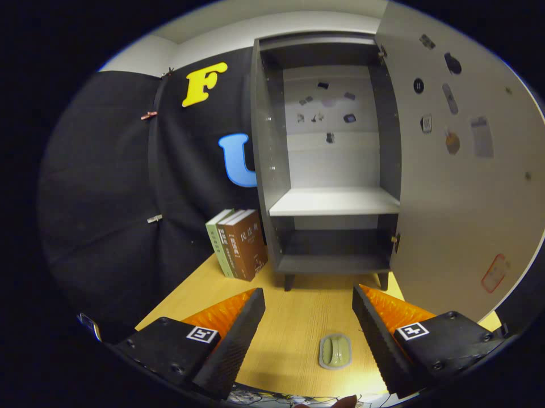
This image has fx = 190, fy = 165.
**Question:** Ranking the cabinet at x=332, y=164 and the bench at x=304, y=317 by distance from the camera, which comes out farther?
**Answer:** the cabinet

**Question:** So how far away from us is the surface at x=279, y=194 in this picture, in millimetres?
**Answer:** approximately 564 mm

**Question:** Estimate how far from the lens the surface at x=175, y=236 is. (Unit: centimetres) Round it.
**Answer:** approximately 98 cm

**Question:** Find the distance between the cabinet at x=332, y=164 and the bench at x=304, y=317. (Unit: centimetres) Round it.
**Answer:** approximately 60 cm

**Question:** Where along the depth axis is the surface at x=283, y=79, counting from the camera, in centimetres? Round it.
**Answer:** approximately 60 cm

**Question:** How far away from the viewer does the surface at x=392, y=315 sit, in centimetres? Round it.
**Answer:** approximately 7 cm

